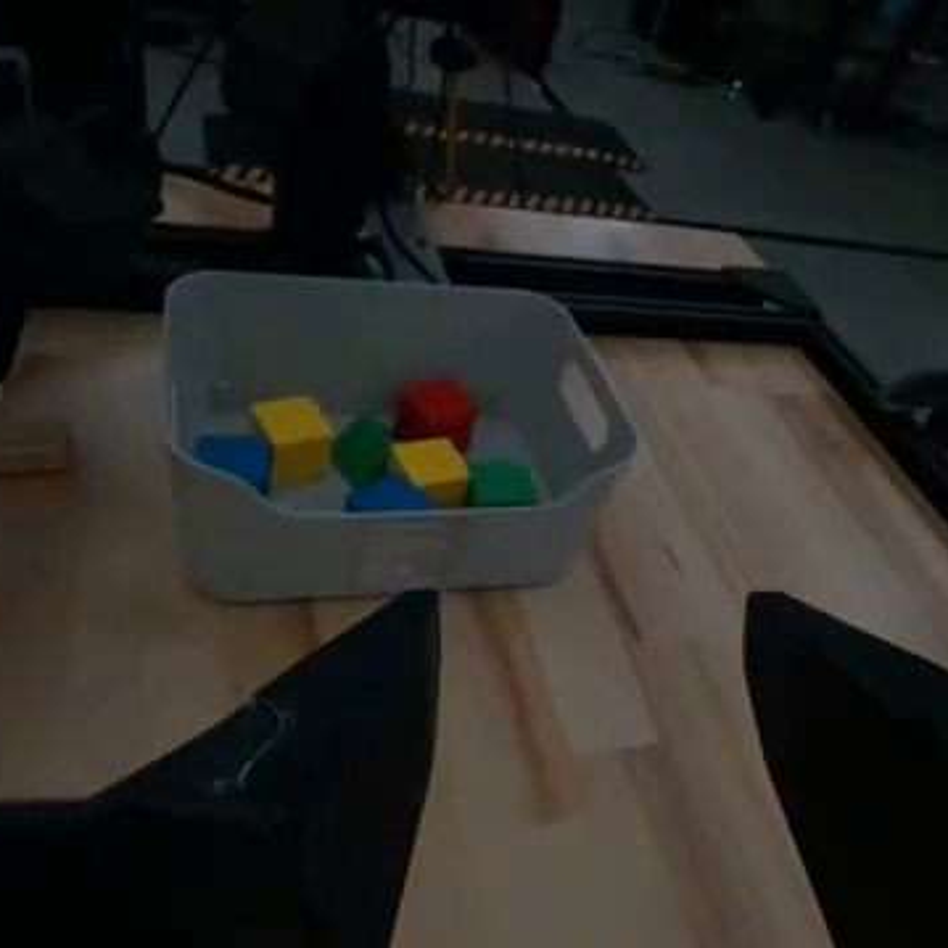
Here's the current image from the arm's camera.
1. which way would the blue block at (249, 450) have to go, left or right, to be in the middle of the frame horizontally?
right
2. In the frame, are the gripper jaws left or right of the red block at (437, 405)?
right
